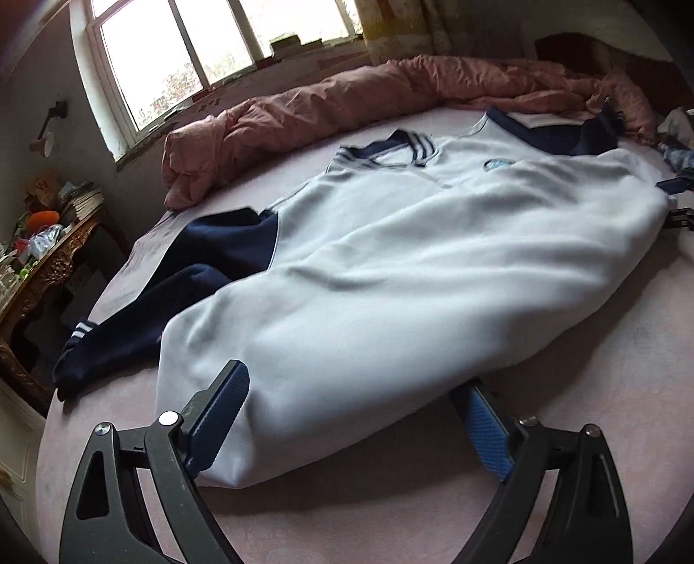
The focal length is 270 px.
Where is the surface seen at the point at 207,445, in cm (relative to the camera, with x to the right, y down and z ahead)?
(-4.5, 5.0, 6.7)

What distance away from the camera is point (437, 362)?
0.099 metres

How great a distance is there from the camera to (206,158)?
58.7cm

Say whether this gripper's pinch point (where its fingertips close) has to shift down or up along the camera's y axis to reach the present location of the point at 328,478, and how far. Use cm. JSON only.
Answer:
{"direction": "down", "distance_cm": 5.6}

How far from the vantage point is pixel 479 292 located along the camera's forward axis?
0.115 meters

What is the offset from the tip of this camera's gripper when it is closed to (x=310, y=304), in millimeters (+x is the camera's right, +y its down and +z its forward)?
(-19, -27, 20)

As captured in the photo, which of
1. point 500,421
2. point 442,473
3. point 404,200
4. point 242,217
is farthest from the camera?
point 242,217

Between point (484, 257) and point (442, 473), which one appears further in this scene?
point (484, 257)

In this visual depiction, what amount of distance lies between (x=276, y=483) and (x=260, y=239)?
0.748 ft

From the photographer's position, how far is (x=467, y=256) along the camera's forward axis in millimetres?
147

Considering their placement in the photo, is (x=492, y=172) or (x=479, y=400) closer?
(x=479, y=400)

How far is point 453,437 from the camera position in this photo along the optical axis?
10.4 cm

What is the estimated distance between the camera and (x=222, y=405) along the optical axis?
83 mm

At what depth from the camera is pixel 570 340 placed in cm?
11.1

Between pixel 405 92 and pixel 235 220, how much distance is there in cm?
73.2

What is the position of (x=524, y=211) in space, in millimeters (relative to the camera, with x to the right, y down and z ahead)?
(145, -64, 174)

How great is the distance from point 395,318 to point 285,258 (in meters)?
0.159

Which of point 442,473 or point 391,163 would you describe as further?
point 391,163

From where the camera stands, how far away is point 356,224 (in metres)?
0.275

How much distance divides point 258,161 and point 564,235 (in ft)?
2.527

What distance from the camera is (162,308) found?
23.2 cm

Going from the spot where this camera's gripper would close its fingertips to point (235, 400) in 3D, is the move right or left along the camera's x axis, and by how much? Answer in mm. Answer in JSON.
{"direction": "left", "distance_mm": 44}

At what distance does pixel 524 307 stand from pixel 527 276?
0.078 ft

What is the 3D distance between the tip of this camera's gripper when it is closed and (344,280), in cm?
4.9

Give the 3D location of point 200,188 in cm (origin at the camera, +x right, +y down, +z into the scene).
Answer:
(-40.1, -28.3, 62.3)

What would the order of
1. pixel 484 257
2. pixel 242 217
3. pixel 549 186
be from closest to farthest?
pixel 484 257 < pixel 549 186 < pixel 242 217

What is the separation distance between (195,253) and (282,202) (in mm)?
161
